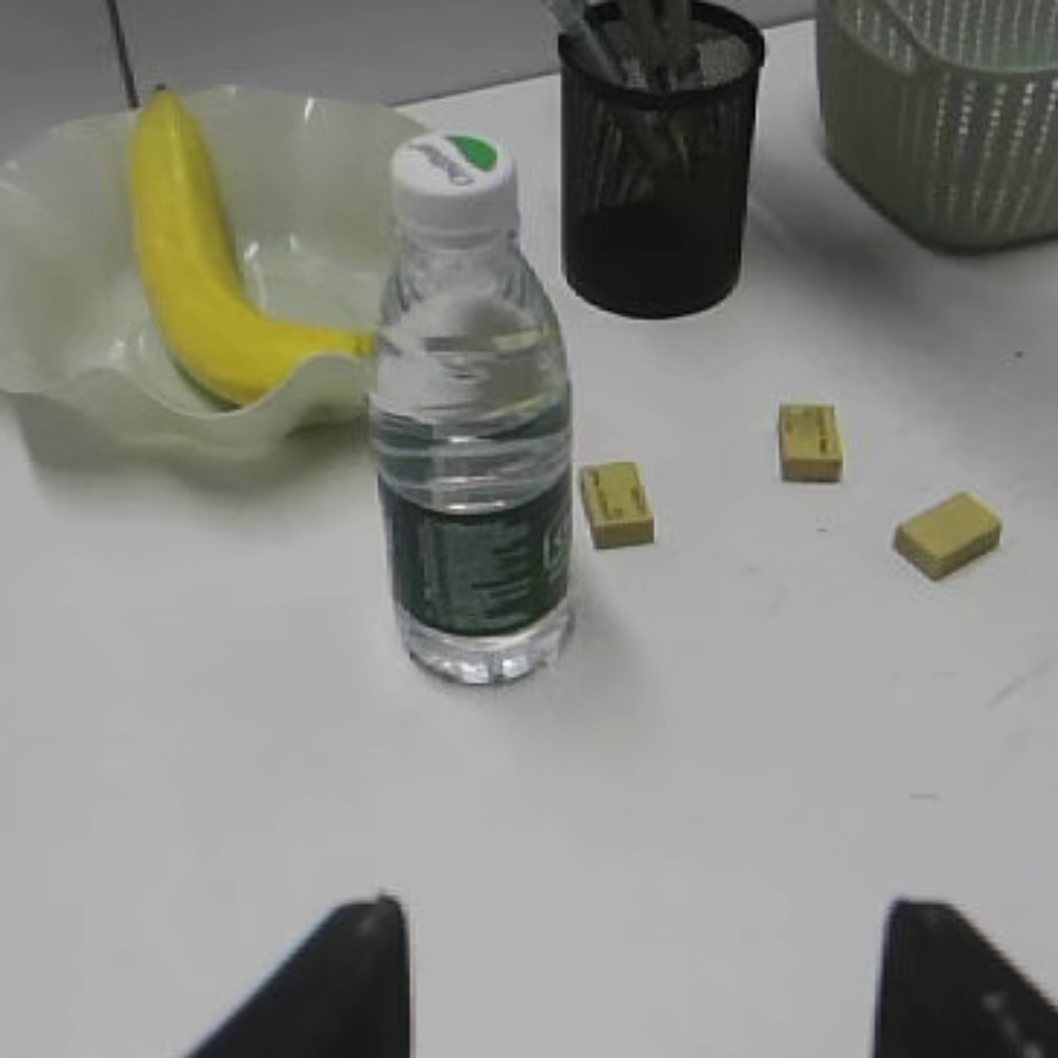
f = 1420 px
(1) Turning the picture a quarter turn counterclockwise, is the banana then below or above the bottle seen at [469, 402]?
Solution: below
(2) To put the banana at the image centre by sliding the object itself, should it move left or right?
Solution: right
